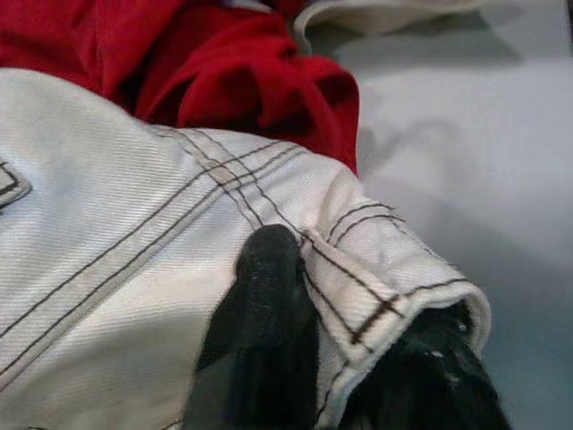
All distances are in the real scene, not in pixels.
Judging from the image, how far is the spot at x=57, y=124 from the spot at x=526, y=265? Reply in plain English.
It's about 6.9 inches.
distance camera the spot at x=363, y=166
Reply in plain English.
Approximately 7.4 inches.
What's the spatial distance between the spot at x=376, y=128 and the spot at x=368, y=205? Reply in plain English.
Around 4.2 inches.
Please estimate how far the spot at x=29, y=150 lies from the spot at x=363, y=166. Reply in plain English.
Estimated: 5.6 inches.
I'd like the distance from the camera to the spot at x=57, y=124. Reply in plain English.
About 3.8 inches.
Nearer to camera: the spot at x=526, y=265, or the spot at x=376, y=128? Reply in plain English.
Should be the spot at x=526, y=265.
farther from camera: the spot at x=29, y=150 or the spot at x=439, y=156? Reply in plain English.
I'd go with the spot at x=439, y=156.
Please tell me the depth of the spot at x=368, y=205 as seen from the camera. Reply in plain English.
It's about 4.1 inches away.
